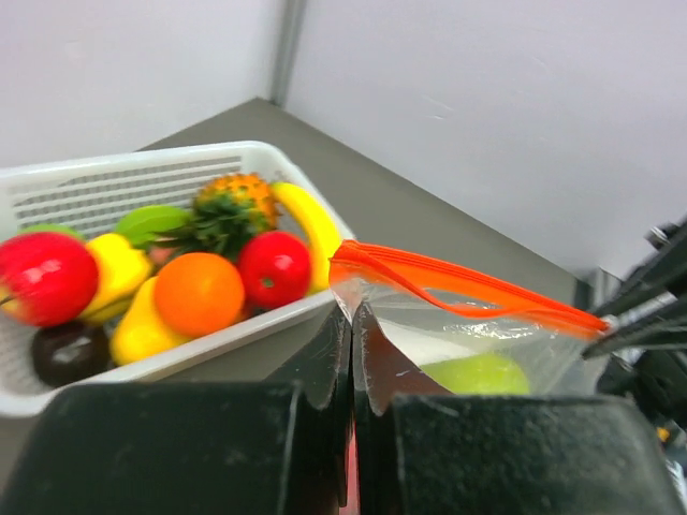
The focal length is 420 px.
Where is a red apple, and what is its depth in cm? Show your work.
Position in the image: (48, 270)
Opposite edges: (49, 233), (49, 326)
Size in pixels = 326 - 233 = 93 px
Real size: about 7.7 cm
Depth = focal length * real size / size in pixels = 420 * 7.7 / 93 = 34.8 cm
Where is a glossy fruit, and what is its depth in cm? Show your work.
Position in the image: (199, 289)
Opposite edges: (157, 307), (240, 279)
Size in pixels = sqrt((240 - 157)^2 + (307 - 279)^2) = 88 px
Real size: about 7.2 cm
Depth = focal length * real size / size in pixels = 420 * 7.2 / 88 = 34.4 cm
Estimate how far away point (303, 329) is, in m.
0.51
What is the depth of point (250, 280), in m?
0.39
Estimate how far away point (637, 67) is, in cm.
59.6
